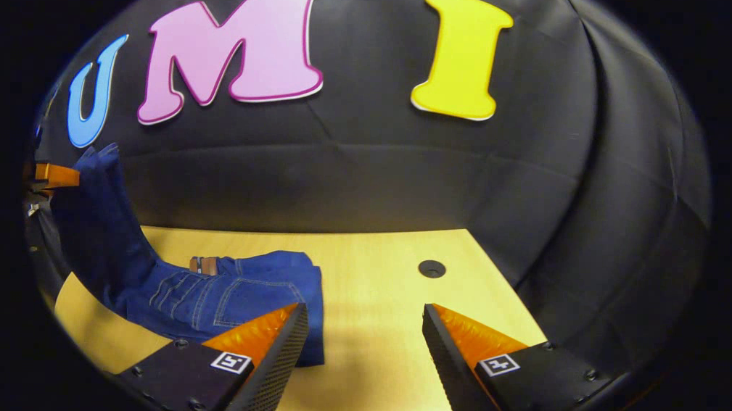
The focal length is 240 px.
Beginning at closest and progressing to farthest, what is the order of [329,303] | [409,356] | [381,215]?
[409,356], [329,303], [381,215]

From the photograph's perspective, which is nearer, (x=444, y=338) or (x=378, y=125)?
(x=444, y=338)

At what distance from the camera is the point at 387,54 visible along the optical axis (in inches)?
11.19

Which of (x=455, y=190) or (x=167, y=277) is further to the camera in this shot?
(x=455, y=190)

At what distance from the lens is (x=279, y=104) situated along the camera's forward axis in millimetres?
309

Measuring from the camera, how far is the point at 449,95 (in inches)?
12.96

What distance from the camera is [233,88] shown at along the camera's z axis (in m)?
0.276

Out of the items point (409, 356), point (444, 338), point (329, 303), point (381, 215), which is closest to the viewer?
point (444, 338)

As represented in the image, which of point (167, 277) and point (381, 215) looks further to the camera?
point (381, 215)

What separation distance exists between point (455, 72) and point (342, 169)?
10.87 inches

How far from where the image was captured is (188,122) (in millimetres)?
289

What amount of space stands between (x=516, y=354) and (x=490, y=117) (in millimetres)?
419

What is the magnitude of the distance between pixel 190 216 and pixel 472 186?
0.645m

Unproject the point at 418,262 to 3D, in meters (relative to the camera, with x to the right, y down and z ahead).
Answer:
(0.099, 0.122, 0.417)

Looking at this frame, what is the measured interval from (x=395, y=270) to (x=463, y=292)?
130 millimetres

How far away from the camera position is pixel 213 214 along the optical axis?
1.450 ft

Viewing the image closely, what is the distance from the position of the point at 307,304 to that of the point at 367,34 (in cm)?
46.4

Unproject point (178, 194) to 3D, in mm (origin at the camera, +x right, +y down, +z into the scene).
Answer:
(-415, -30, 390)

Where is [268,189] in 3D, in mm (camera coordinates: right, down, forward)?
(-183, -34, 406)

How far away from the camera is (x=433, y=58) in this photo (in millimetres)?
291

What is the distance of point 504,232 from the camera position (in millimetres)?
495

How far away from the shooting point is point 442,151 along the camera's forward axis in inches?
15.27

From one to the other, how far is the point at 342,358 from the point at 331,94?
423mm
